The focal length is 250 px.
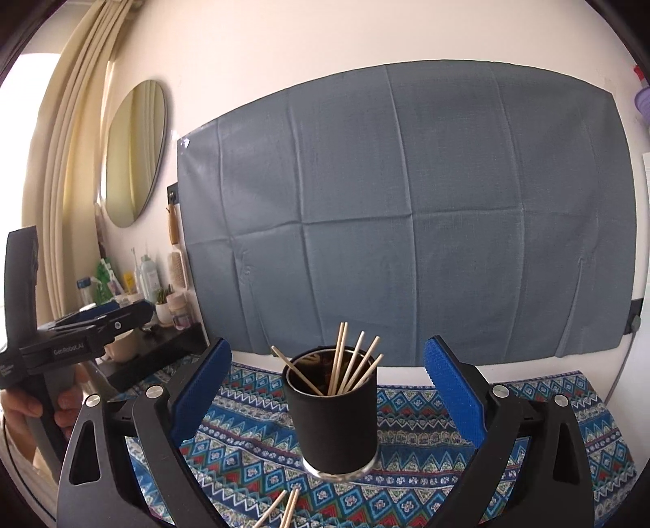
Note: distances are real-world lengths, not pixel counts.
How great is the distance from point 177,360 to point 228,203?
0.451m

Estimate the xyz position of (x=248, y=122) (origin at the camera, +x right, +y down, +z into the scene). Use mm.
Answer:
(-171, -336, 474)

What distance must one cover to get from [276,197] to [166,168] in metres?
0.425

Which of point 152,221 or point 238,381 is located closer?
point 238,381

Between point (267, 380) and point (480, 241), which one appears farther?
point (267, 380)

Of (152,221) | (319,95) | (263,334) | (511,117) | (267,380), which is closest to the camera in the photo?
(511,117)

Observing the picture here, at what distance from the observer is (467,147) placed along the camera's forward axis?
342 millimetres

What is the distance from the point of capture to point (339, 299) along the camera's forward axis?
491 millimetres

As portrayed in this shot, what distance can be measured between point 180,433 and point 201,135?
2.239 feet

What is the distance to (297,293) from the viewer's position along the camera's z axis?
0.524 meters

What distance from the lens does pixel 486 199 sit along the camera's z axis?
35.2 centimetres

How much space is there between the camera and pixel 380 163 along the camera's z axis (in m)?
0.405

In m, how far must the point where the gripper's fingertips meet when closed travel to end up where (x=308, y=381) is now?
0.188

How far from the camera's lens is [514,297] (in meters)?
0.364

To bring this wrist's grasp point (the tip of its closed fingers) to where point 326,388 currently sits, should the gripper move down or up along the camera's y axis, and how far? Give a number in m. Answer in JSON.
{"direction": "down", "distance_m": 0.121}

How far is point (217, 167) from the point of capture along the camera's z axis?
20.83 inches

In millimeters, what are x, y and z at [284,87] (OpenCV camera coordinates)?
(-85, -395, 427)

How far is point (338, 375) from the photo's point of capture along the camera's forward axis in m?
0.303

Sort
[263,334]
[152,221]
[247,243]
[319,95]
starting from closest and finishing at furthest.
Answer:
[319,95] → [247,243] → [263,334] → [152,221]

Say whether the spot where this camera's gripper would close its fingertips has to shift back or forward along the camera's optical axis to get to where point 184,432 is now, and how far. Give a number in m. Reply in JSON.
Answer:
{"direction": "back", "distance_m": 0.069}

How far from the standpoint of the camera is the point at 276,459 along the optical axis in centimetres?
29.0

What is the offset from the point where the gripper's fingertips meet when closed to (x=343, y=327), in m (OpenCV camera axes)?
(0.024, 0.038, 0.191)

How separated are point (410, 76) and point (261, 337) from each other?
0.670 m

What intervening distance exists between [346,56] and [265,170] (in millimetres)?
306

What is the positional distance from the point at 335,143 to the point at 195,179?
386 millimetres

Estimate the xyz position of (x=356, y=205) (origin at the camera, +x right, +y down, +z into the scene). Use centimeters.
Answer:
(5.7, -11.8, 43.8)

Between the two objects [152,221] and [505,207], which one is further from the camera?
[152,221]
